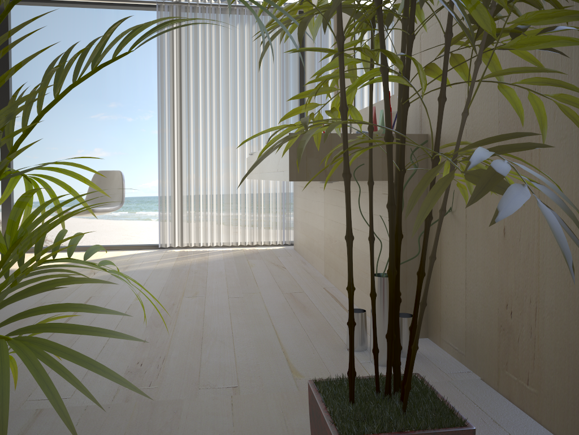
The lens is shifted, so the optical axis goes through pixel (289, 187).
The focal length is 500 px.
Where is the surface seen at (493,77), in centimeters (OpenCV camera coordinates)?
(59, -32, 144)

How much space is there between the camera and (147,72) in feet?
46.5

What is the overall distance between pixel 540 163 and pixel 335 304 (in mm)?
1389

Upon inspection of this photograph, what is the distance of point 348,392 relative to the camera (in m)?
0.78

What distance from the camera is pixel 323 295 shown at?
260cm

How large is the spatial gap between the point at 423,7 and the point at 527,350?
1279mm

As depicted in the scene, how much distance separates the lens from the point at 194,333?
1.97m

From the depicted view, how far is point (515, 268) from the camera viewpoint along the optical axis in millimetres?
1347

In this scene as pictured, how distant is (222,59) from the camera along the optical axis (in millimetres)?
4264

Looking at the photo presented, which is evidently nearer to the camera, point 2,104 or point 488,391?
point 488,391

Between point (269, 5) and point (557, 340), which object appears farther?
point (557, 340)

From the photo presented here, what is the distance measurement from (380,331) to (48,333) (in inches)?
51.2

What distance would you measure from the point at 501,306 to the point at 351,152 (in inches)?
28.9

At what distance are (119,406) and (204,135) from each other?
307cm

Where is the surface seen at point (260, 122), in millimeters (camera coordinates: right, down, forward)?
(-248, -551, 4262)

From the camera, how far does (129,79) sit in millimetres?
14061

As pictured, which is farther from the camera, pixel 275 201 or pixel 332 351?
pixel 275 201

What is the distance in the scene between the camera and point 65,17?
1351cm

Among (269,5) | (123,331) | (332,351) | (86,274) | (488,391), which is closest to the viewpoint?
(269,5)

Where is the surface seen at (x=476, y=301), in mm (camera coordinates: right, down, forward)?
(579, 350, 1546)

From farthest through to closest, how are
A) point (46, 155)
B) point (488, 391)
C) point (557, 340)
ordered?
point (46, 155) → point (488, 391) → point (557, 340)

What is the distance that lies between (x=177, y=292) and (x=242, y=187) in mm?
1724

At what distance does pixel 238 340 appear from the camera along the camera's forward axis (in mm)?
1886
